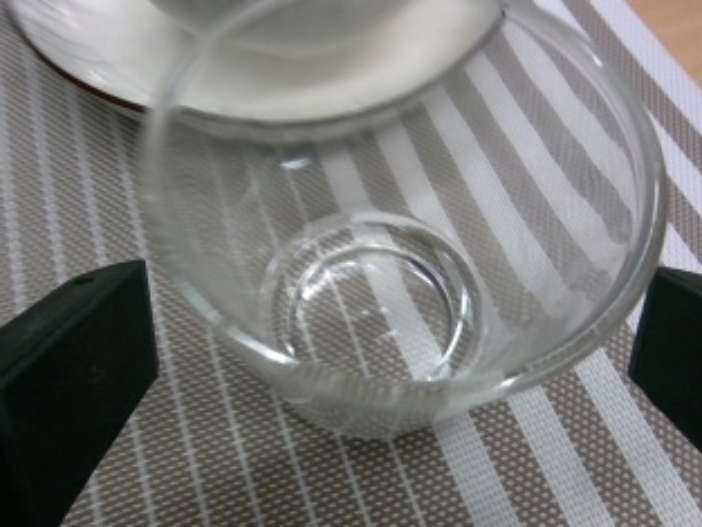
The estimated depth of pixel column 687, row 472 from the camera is 12.9 centimetres.
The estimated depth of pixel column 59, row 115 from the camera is 17.7 centimetres.
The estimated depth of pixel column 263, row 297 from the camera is 14.7 centimetres.
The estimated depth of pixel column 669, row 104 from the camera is 18.5 centimetres.
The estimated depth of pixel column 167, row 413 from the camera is 13.3 centimetres.
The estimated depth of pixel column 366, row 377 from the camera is 13.8 centimetres.
